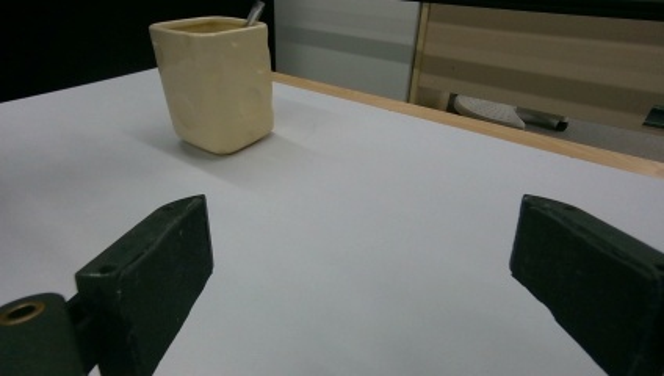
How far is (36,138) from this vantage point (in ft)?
1.15

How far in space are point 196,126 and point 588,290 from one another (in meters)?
0.31

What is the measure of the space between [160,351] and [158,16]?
4.635 ft

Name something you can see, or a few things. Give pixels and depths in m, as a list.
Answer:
- cup (215, 86): 0.283 m

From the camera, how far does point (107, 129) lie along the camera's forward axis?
1.222 ft

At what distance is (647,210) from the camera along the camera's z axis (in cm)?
26.5

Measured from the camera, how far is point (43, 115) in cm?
40.1

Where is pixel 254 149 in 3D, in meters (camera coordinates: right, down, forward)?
(-0.076, -0.038, 0.338)

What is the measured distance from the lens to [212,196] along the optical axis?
0.27 meters

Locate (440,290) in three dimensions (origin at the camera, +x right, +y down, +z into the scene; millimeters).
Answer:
(64, 60, 198)

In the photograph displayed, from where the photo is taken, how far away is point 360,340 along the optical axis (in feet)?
0.56

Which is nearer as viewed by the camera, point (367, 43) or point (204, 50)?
point (204, 50)

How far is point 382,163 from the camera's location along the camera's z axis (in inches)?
12.65

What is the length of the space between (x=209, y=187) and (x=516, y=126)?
176.0cm

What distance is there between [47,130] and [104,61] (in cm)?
91.0

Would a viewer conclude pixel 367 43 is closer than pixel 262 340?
No

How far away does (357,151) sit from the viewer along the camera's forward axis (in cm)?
34.0

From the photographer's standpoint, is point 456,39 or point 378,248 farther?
point 456,39
